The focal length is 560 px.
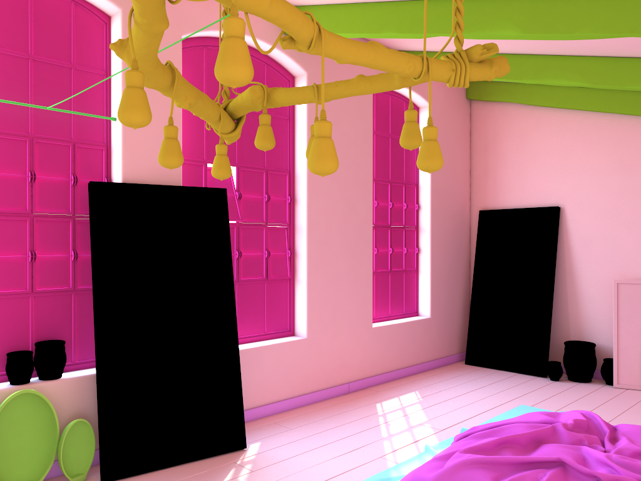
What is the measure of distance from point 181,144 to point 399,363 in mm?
3945

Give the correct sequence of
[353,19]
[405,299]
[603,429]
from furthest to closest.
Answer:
[405,299]
[353,19]
[603,429]

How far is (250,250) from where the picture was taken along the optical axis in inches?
222

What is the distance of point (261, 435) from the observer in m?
4.96

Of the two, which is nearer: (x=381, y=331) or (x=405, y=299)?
(x=381, y=331)

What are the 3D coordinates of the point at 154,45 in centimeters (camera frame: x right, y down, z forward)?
(-55, -67, 185)

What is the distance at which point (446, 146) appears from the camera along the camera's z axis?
7.80m

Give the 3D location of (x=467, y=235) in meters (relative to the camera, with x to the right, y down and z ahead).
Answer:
(2.19, -0.17, 8.23)

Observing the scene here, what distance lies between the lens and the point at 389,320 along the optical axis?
7.21 m

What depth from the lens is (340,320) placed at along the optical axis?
6.29m

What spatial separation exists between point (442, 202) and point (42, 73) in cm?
523

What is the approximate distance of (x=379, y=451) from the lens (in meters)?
4.57

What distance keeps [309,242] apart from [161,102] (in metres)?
2.10

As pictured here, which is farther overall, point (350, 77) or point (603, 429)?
point (350, 77)

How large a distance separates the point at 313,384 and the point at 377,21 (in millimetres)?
3677

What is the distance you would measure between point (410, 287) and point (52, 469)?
16.0 feet

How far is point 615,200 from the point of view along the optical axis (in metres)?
6.87

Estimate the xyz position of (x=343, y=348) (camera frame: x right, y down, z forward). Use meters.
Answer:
(0.26, 1.16, 6.32)

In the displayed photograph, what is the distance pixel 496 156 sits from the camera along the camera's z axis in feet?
26.2

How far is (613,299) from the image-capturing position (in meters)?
6.70

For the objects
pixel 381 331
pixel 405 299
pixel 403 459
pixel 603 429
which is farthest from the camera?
pixel 405 299

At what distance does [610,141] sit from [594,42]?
251 centimetres

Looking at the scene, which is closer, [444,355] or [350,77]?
[350,77]
